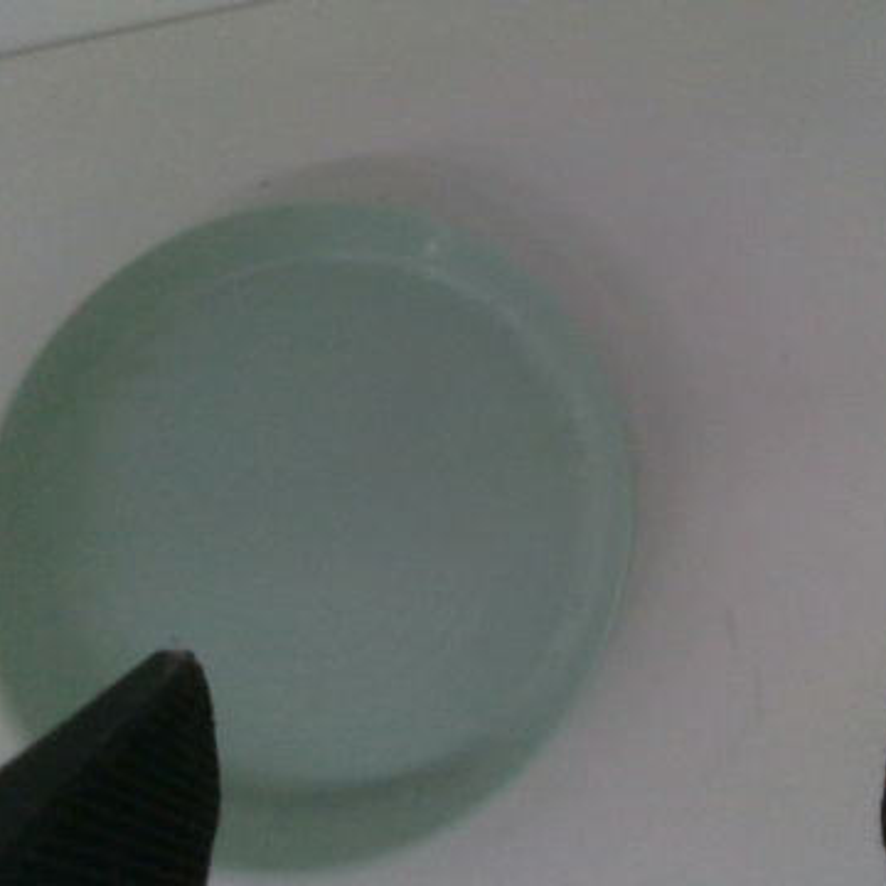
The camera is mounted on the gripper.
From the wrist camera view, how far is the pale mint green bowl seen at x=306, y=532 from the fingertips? 20.5 cm
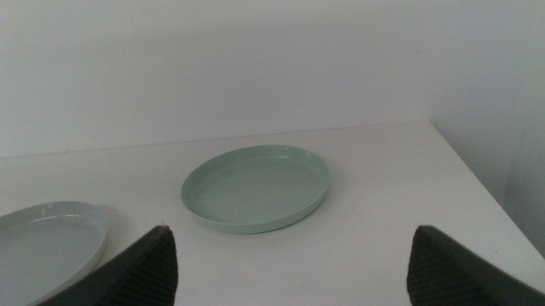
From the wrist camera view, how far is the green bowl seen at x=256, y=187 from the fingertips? 37.0 cm
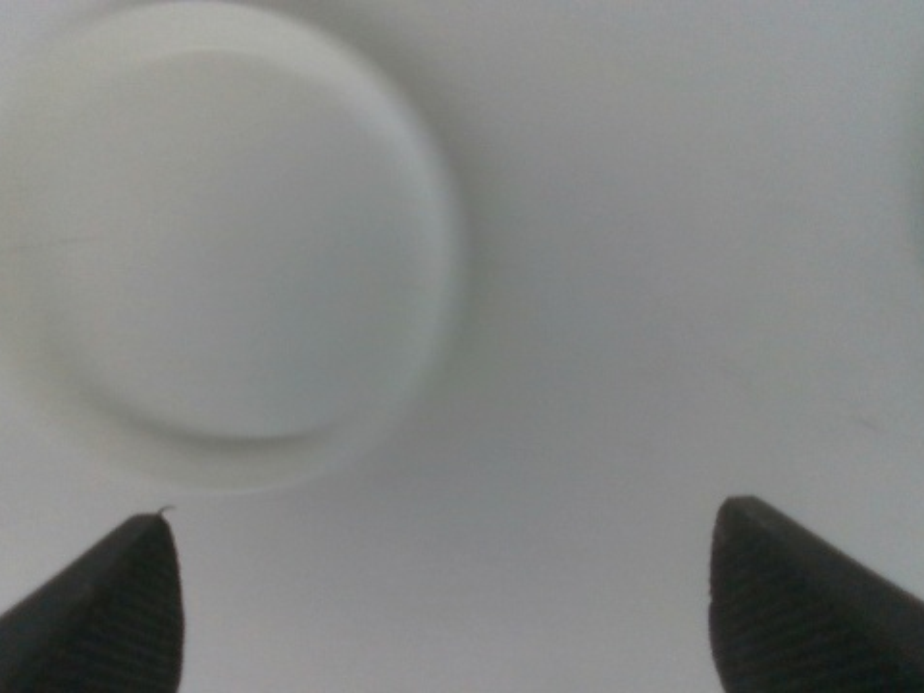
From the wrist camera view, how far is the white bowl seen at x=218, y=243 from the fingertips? 25.1 cm
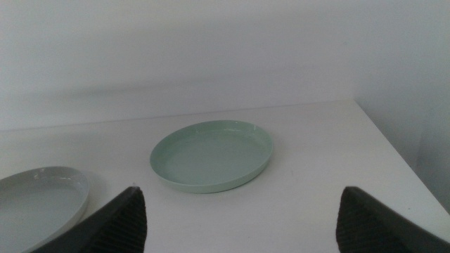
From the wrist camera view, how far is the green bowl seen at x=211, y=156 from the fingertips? 36.6 cm
